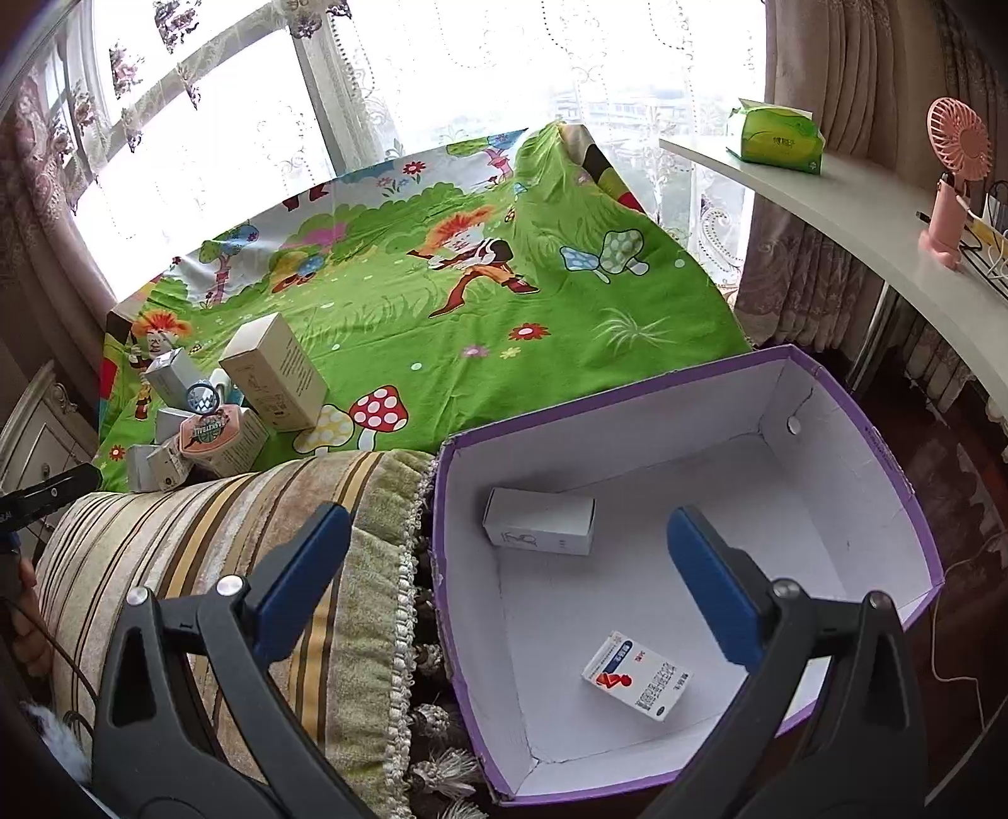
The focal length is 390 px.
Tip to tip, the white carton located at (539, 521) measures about 8.5 cm.
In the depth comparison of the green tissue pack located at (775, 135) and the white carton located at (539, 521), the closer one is the white carton.
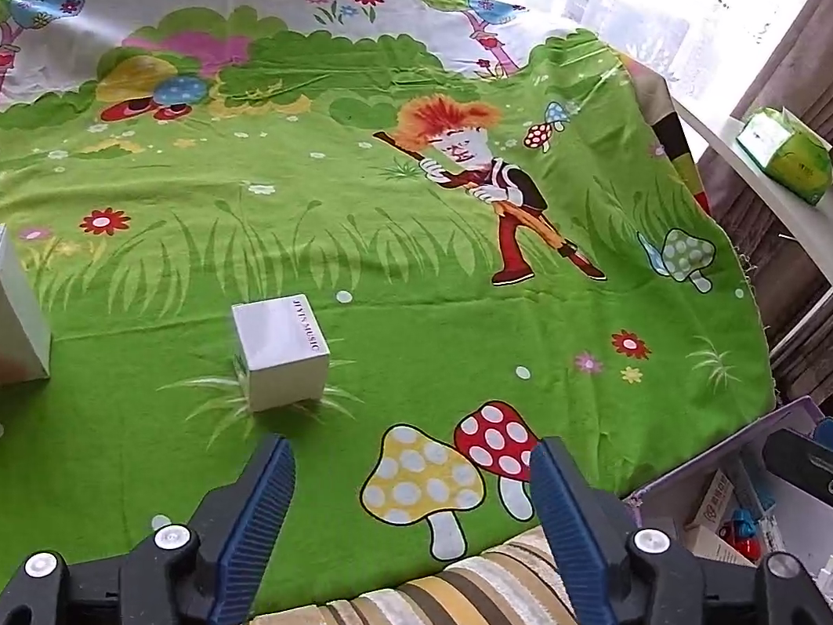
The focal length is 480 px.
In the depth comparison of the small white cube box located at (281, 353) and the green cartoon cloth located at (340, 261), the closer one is the small white cube box.
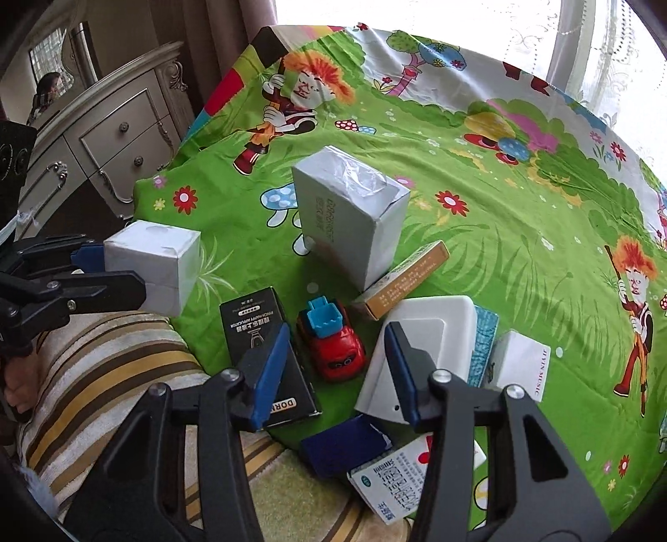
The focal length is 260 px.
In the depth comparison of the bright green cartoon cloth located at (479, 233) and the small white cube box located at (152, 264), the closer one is the small white cube box.
